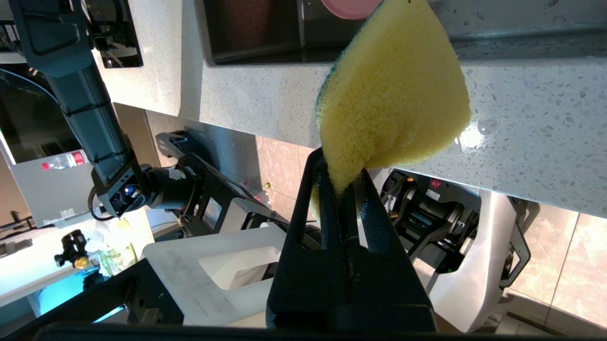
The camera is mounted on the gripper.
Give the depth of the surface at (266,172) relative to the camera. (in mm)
2090 mm.
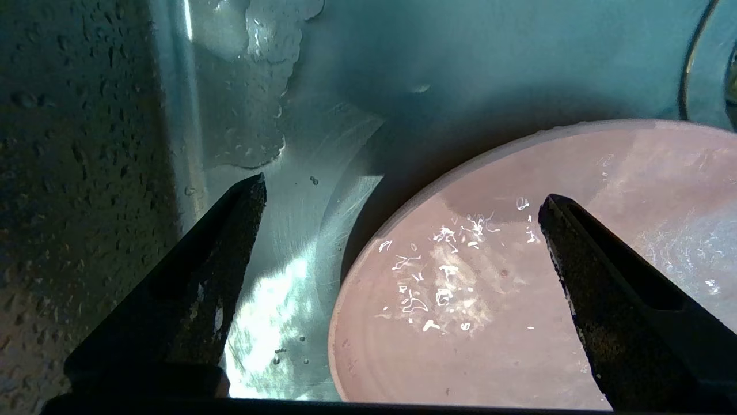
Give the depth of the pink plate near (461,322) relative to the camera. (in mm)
165 mm.
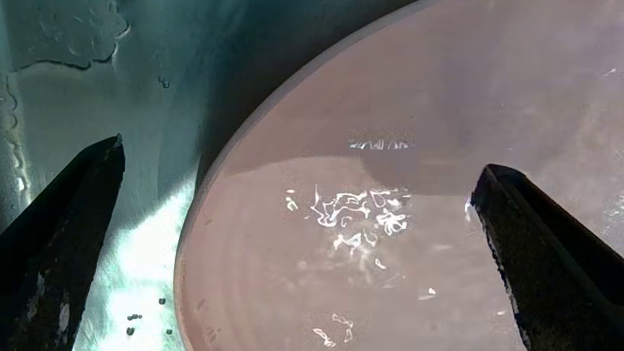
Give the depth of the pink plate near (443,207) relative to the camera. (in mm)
147 mm.
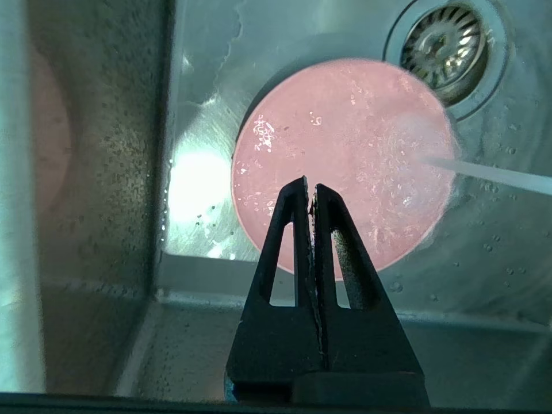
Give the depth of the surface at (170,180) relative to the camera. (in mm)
333 mm.
